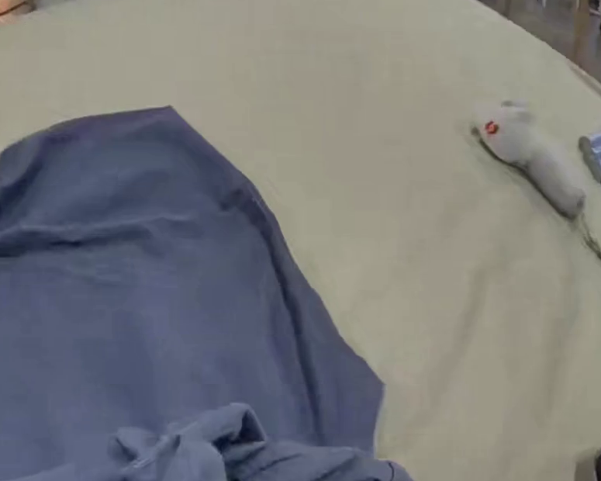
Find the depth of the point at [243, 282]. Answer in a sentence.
The z-distance from the camera to the point at [243, 282] is 0.257 meters.
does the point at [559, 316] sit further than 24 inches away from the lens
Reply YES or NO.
NO.
